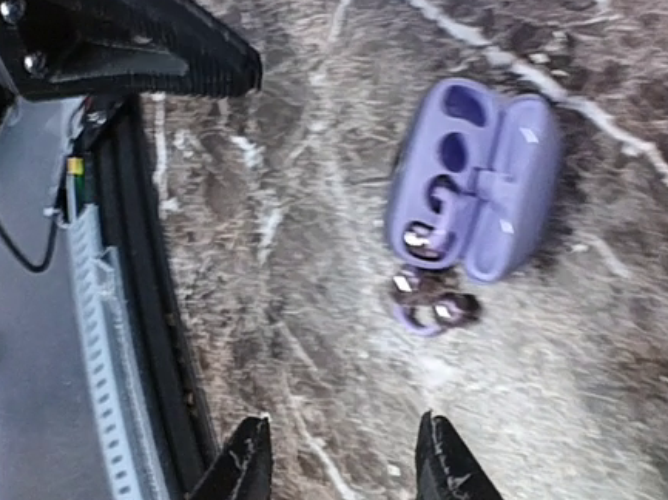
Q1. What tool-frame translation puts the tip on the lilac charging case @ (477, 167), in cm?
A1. 4.4 cm right, 1.6 cm up and 9.1 cm forward

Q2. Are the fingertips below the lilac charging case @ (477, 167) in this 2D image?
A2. yes

